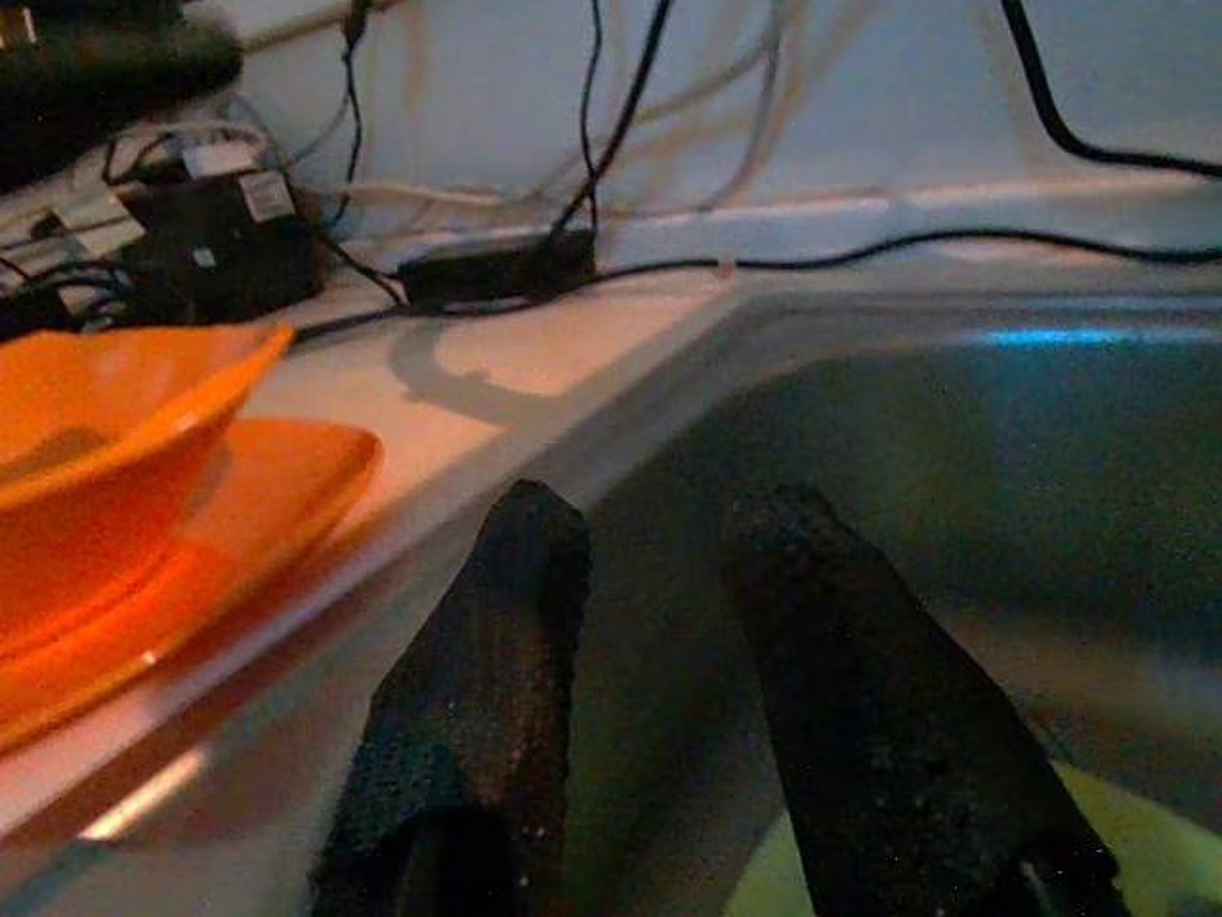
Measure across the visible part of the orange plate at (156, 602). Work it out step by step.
Real span ≈ 12.5 cm
Opposite edges: (17, 742), (333, 426)
Apparent span = √((333 − 17)² + (742 − 426)²) = 447 px
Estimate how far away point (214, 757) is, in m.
0.162
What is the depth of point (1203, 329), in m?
0.275
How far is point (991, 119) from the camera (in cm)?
35.8
